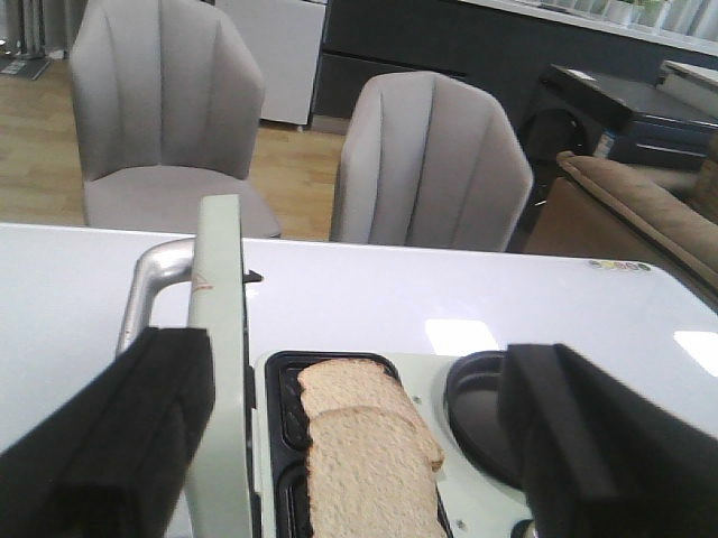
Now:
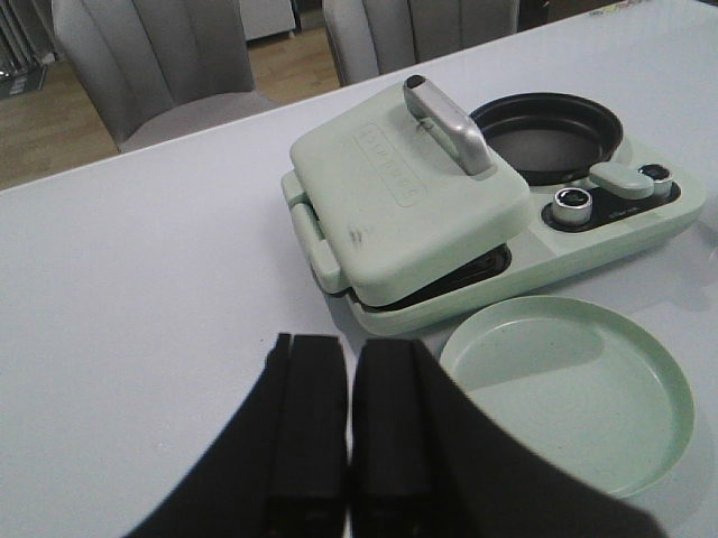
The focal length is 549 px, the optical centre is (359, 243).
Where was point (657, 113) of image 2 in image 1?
hidden
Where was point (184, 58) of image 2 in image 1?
[189, 126]
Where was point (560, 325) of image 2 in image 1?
out of view
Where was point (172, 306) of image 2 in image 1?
hidden
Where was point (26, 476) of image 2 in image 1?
out of view
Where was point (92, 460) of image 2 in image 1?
out of view
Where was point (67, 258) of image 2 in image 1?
out of view
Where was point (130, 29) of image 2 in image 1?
[148, 80]
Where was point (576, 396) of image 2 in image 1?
out of view
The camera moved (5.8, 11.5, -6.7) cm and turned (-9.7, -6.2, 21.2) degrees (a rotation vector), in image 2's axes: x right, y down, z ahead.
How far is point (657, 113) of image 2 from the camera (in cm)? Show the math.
Match in image 1: hidden, so can't triangulate
Depth ≈ 72.8 cm
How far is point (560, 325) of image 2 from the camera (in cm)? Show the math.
Match in image 1: out of view, so can't triangulate
Depth ≈ 48.1 cm
